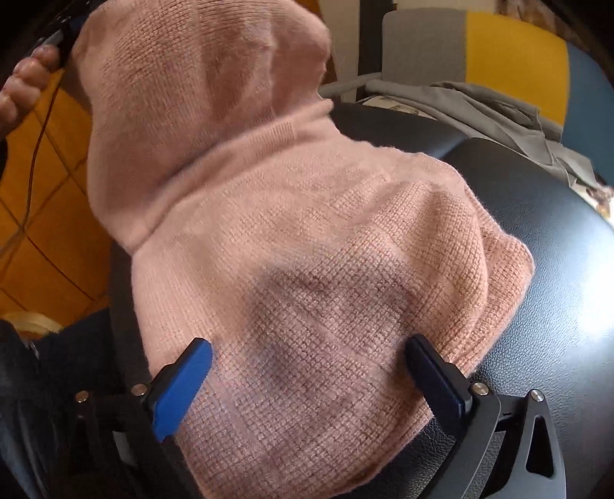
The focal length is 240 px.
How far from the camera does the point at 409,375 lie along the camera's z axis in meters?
0.093

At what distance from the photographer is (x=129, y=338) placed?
0.157 m

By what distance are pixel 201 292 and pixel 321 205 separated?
94 millimetres

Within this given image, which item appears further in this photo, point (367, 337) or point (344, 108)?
point (344, 108)

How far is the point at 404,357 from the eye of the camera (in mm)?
98

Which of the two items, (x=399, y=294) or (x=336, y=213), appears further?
(x=336, y=213)

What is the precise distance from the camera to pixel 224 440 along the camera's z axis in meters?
0.085

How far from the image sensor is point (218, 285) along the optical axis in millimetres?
132

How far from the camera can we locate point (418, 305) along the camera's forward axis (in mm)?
106

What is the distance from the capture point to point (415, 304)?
10.6cm

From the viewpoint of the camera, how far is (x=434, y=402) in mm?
72

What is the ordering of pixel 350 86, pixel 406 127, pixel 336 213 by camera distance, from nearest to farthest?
pixel 336 213 → pixel 406 127 → pixel 350 86

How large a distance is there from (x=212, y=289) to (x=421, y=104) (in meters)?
0.725

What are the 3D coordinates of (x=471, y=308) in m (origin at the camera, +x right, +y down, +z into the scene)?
(0.079, 0.019, 0.093)

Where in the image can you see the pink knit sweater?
(307, 238)

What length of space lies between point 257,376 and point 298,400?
0.077ft

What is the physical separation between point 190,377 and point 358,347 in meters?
0.075

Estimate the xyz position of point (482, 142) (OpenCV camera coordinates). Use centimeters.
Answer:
(25.3, -18.3, 23.4)
